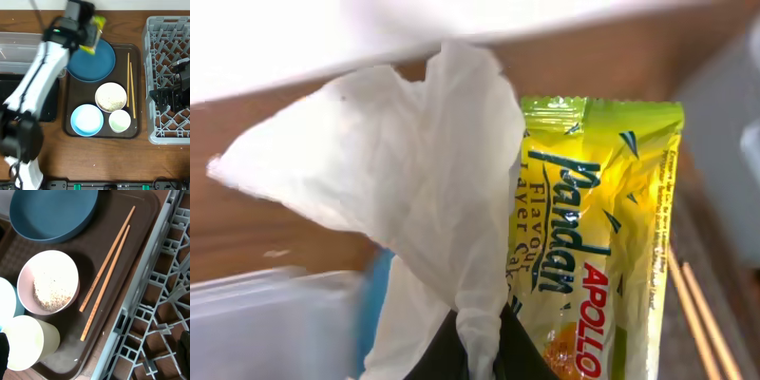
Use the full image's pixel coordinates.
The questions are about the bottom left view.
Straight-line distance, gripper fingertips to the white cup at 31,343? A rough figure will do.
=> About 179 millimetres.
